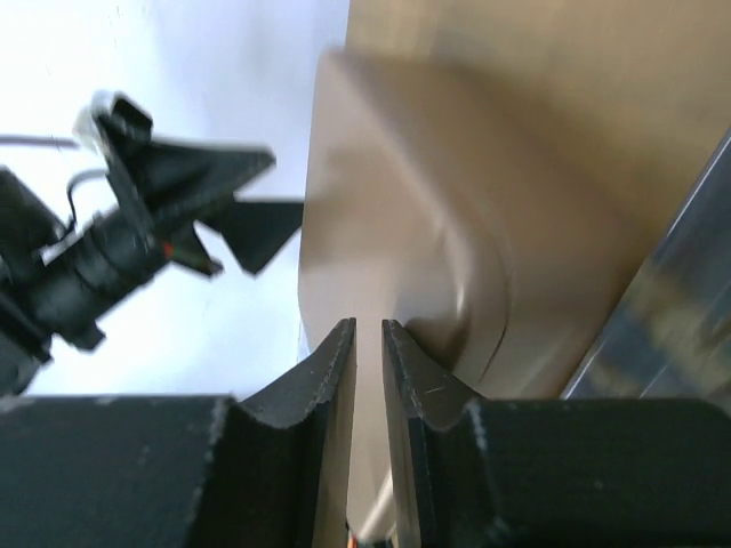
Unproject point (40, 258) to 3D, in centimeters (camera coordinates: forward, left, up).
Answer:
(30.4, 22.8, 1.3)

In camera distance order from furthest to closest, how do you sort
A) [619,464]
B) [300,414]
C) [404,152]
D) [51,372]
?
1. [51,372]
2. [404,152]
3. [300,414]
4. [619,464]

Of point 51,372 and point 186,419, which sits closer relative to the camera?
point 186,419

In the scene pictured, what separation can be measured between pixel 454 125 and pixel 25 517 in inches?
6.08

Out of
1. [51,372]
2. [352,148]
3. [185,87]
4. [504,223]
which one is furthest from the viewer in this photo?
[51,372]

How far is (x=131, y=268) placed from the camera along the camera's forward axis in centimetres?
29.9

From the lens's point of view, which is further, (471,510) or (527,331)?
(527,331)

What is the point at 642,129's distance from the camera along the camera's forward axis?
5.35 inches

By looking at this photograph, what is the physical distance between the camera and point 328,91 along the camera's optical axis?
194 millimetres

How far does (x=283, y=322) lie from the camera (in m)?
0.702

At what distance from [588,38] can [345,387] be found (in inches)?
5.75

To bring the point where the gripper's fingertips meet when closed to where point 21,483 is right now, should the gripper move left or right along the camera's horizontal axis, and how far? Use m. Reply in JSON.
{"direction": "left", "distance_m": 0.023}

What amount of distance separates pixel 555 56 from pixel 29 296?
0.349m

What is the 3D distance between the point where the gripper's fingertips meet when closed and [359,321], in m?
0.033

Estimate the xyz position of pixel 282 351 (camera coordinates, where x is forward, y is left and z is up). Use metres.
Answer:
(0.740, 0.146, -0.123)

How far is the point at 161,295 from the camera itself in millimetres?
613

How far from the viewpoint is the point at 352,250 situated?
0.184m

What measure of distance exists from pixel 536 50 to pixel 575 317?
117 mm

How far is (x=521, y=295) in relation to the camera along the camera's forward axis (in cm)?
11.4

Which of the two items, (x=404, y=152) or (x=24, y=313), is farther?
(x=24, y=313)

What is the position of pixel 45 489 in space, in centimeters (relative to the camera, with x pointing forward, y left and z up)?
(3.0, 2.2, -1.4)

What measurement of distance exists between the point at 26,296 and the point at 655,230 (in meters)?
0.366

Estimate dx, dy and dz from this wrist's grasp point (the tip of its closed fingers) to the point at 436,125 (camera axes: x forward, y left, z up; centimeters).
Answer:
(0.4, -2.4, 6.9)

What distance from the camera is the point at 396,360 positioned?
0.357 ft

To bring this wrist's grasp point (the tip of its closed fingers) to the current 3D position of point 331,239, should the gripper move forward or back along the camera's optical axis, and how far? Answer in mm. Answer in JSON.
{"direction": "forward", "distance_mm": 64}

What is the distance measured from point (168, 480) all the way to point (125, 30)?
512mm

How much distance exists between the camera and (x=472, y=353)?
11.7 cm
